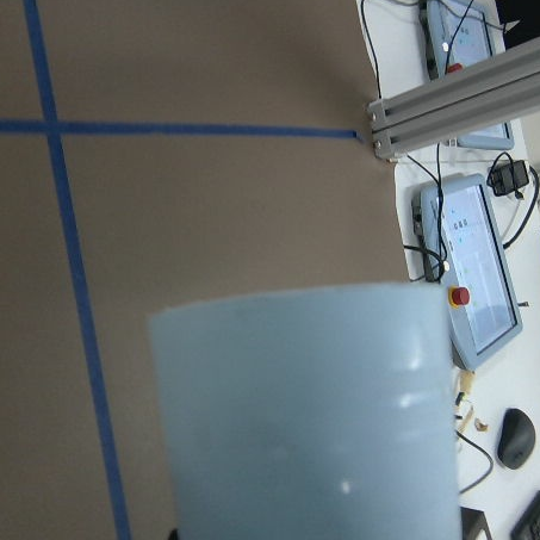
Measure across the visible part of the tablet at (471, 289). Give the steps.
Physical span ≈ 29.8 cm
Edges: (444, 180), (488, 356)
Apparent span = √((488 − 444)² + (356 − 180)²) = 181 px
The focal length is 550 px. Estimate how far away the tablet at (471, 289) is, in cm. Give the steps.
Distance from the camera = focal length × physical span / apparent span = 550 × 29.8 / 181 = 90.6 cm
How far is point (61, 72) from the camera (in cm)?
39.7
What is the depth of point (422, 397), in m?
0.103
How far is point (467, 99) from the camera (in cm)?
55.3
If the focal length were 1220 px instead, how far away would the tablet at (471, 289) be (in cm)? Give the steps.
Distance from the camera = focal length × physical span / apparent span = 1220 × 29.8 / 181 = 200.9 cm
